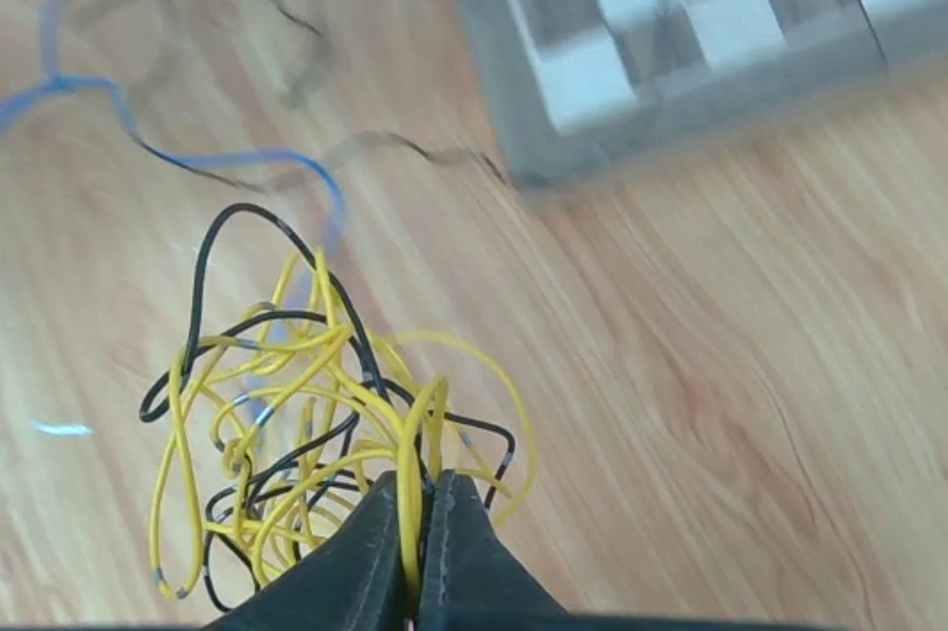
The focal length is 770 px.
How far the fingers are from the chequered wooden chessboard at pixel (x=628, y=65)?
[a] 228mm
[b] 367mm
[a]
